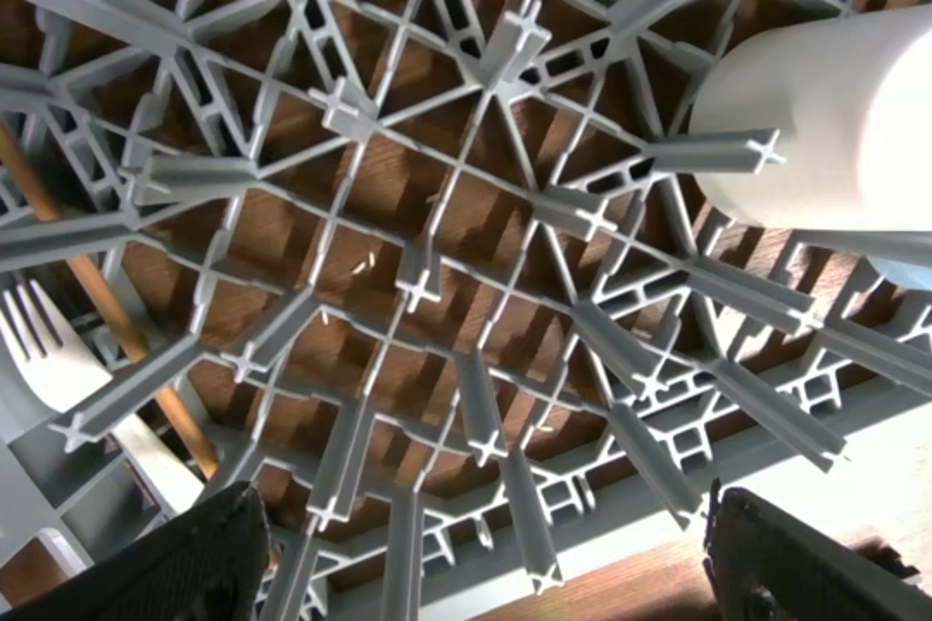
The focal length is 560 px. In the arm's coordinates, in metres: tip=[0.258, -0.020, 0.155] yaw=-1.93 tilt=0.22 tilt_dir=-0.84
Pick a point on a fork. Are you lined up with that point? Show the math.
Fork: pixel (57, 364)
Spot straight below the gripper: (454, 304)
Error right in the picture ≈ -0.142 m
Error up in the picture ≈ -0.008 m
Picture right, in the arm's axes = (cos(yaw), sin(yaw)) = (cos(-1.93), sin(-1.93)) = (-0.352, -0.936)
Picture up, in the arm's axes = (-sin(yaw), cos(yaw)) = (0.936, -0.352)
Move = error right × picture right + error up × picture up = -0.142 × (-0.352, -0.936) + (-0.008) × (0.936, -0.352) = (0.042, 0.136) m
New position = tip + move = (0.258, -0.020) + (0.042, 0.136) = (0.300, 0.116) m
Distance to move = √(0.042² + 0.136²) = 0.142 m
Lined up (within 0.02 m)? 0.142 ≥ 0.02, so no
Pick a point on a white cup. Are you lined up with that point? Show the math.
White cup: pixel (898, 94)
Spot straight below the gripper: (454, 304)
Error right in the picture ≈ 0.108 m
Error up in the picture ≈ 0.077 m
Picture right, in the arm's axes = (cos(yaw), sin(yaw)) = (cos(-1.93), sin(-1.93)) = (-0.352, -0.936)
Picture up, in the arm's axes = (-sin(yaw), cos(yaw)) = (0.936, -0.352)
Move = error right × picture right + error up × picture up = 0.108 × (-0.352, -0.936) + 0.077 × (0.936, -0.352) = (0.034, -0.128) m
New position = tip + move = (0.258, -0.020) + (0.034, -0.128) = (0.292, -0.148) m
Distance to move = √(0.034² + (-0.128)²) = 0.132 m
Lined up (within 0.02 m)? 0.132 ≥ 0.02, so no
